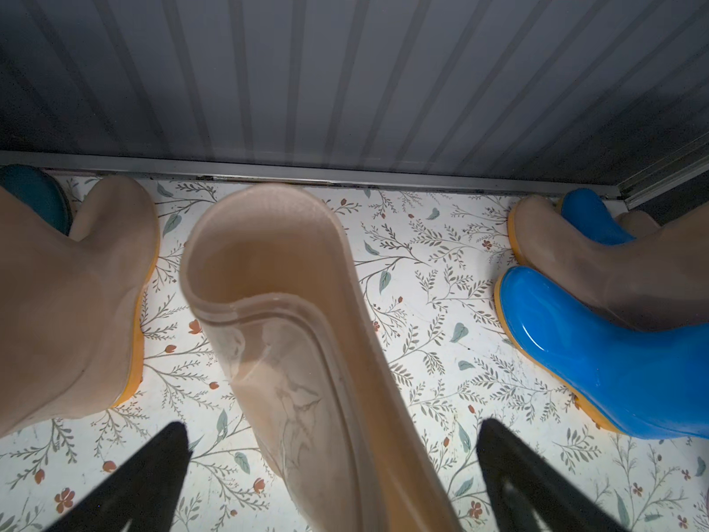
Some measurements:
### Suppose the corner boot at pixel (25, 335) gets carried past the bright blue rubber rain boot at pixel (663, 385) to its far side. Would it go right or left across the image?
Right

### If the corner boot at pixel (25, 335) stays put and the bright blue rubber rain boot at pixel (663, 385) is nudged so they touch, which way is the bright blue rubber rain boot at pixel (663, 385) nudged, left or right, as the camera sees it?
Left

### Sorting items by how far they are from the camera, farthest first, does the corner boot at pixel (25, 335) come after the bright blue rubber rain boot at pixel (663, 385)?
Yes

### If a ripple spread out evenly in all directions from the camera, which object would it pass first, the corner boot at pixel (25, 335) or the bright blue rubber rain boot at pixel (663, 385)?
The corner boot

